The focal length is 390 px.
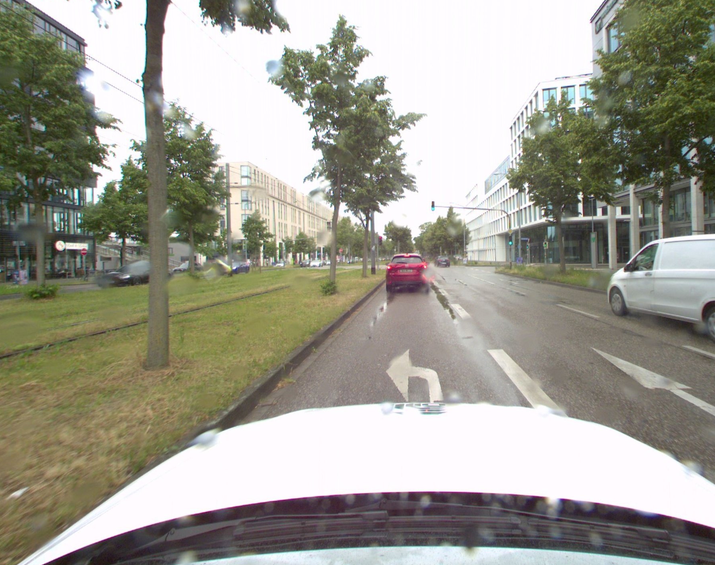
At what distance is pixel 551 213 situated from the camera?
75.0ft

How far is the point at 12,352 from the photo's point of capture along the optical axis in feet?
23.4

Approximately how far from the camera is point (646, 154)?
510 inches

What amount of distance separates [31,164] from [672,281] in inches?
785

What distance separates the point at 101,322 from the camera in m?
9.79

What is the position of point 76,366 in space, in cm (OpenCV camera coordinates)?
(-371, 108, 587)

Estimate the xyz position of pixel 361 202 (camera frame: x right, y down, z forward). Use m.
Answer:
(0.36, -5.06, 24.64)

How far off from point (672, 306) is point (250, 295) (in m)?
13.8

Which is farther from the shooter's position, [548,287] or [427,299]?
[548,287]

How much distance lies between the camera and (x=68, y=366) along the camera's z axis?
5.85m

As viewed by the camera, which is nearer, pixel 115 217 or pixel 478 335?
pixel 478 335

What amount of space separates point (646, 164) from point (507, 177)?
39.2 ft

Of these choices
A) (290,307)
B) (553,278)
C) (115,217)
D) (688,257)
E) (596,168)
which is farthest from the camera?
(115,217)

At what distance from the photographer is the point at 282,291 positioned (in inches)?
662

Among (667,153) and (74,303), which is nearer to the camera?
(667,153)

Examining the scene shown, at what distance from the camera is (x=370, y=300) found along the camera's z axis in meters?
13.6

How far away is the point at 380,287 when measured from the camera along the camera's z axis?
18848 mm

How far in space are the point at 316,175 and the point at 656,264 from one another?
10633 mm

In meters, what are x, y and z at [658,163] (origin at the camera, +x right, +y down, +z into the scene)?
(12.08, -4.69, 13.82)

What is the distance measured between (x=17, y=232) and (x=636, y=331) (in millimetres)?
52726

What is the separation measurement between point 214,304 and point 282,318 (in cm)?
499

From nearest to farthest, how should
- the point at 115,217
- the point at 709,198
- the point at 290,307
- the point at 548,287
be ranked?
the point at 290,307
the point at 709,198
the point at 548,287
the point at 115,217

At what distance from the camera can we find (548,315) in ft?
29.5
